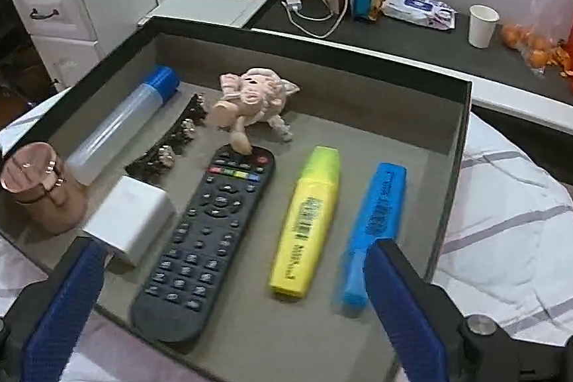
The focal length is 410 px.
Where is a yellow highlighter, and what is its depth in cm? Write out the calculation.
Position in the image: (313, 200)
Edge pixels: (286, 215), (329, 227)
Span in the image = √((329 − 286)² + (227 − 215)²) = 45 px
True span ≈ 2.7 cm
Depth = focal length × true span ÷ span in the image = 410 × 2.7 ÷ 45 = 24.6 cm
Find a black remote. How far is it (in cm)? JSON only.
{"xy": [171, 310], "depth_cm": 20.8}
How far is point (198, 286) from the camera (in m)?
0.215
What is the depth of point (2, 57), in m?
1.350
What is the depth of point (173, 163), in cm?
30.4
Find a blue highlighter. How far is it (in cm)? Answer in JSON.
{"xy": [384, 200], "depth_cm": 23.9}
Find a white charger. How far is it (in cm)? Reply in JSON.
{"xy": [133, 212], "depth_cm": 25.1}
